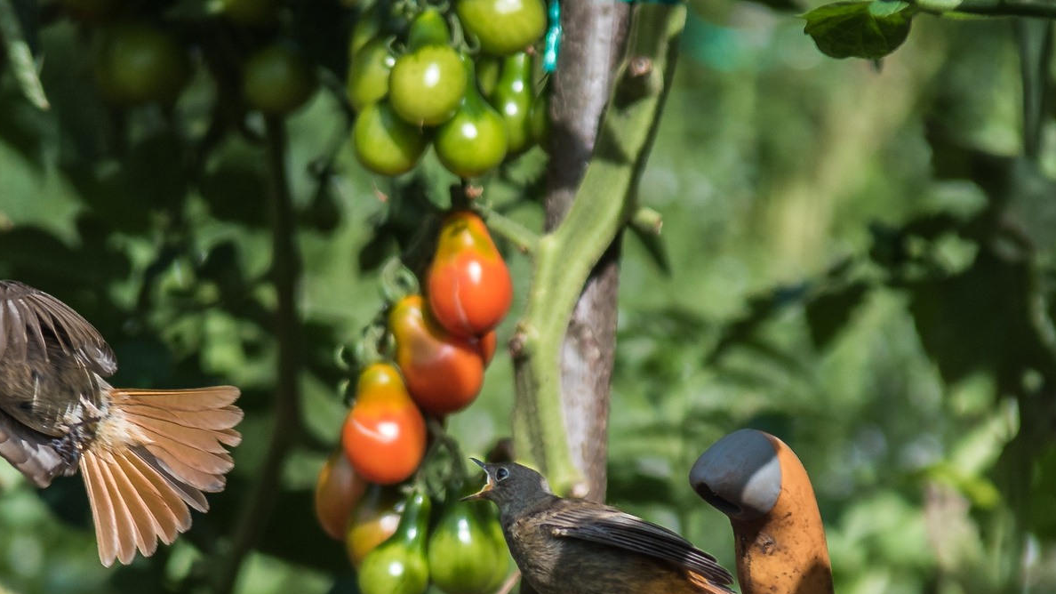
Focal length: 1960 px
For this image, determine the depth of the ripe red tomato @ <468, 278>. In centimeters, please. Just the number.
82.2
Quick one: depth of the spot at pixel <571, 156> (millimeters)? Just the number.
856
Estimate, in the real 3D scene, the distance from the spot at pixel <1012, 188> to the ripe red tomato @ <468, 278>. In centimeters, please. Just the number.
36.3
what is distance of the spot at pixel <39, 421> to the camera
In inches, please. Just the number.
27.4
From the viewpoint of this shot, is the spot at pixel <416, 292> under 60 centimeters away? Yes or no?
no
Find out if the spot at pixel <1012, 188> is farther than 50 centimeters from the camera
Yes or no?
yes
